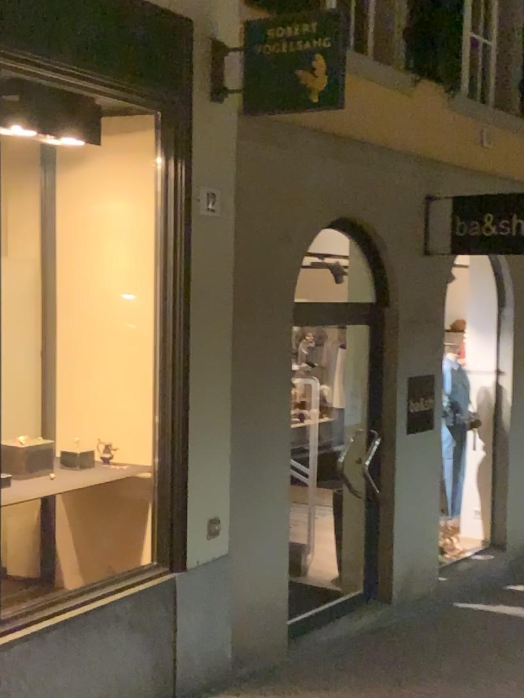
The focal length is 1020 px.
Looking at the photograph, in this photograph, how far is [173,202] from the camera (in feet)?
16.5

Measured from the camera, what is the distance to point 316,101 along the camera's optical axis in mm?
4898

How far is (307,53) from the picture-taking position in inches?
191

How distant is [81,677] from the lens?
14.8 feet

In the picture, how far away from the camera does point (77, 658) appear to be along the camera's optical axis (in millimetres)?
4481

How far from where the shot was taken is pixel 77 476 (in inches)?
188

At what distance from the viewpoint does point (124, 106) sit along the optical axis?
15.4 feet

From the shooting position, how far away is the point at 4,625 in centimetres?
418

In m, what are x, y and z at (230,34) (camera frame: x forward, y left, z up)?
(5.01, 0.15, 1.54)

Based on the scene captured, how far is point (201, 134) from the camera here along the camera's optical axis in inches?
196
